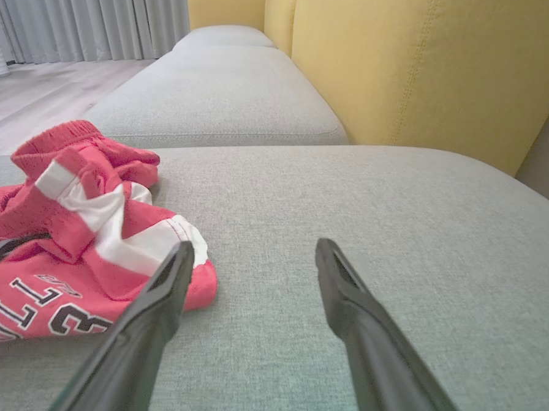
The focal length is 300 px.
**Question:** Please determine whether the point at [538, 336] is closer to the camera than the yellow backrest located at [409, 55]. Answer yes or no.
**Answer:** Yes.

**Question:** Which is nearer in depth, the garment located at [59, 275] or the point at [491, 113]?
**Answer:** garment located at [59, 275]

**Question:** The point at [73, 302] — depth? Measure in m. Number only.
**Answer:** 0.137

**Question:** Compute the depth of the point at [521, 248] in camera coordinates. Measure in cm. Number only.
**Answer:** 25.0

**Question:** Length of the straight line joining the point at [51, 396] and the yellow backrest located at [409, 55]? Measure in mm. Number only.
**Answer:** 606

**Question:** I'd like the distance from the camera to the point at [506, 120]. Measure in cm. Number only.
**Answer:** 55.5

